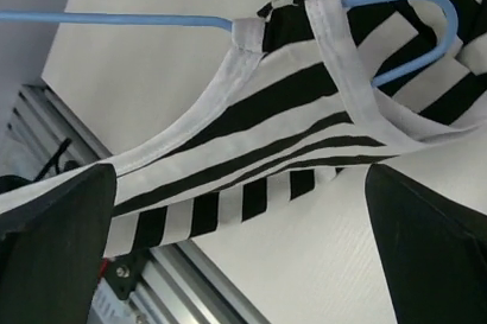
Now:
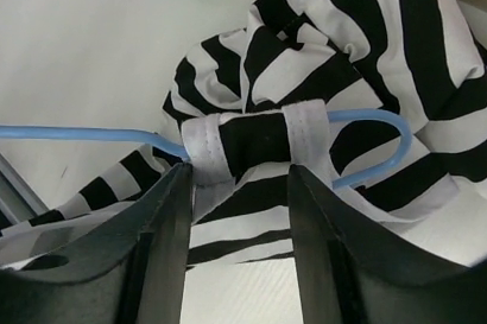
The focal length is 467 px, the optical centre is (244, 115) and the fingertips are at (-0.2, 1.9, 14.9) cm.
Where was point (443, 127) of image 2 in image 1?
[476, 46]
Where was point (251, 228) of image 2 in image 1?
[303, 121]
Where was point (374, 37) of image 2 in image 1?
out of view
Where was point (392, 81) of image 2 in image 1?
[423, 11]
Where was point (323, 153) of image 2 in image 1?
[343, 36]
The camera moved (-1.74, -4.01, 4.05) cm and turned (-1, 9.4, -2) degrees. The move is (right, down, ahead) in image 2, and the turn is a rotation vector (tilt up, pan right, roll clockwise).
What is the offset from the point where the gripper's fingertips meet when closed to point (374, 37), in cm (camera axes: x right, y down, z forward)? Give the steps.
Match in image 1: out of view, so can't triangulate
Estimated depth: about 25.3 cm
Right of the camera = (x - centre x) * depth / focal length = (374 - 244) * 25.3 / 467 = 7.0 cm
Down from the camera = (y - centre y) * depth / focal length = (37 - 115) * 25.3 / 467 = -4.2 cm
From the fingertips = (right, down, depth) - fingertips = (7.0, -4.2, 25.3) - (-0.2, 1.9, 14.9) = (7.2, -6.1, 10.4) cm
Between the fingers? no
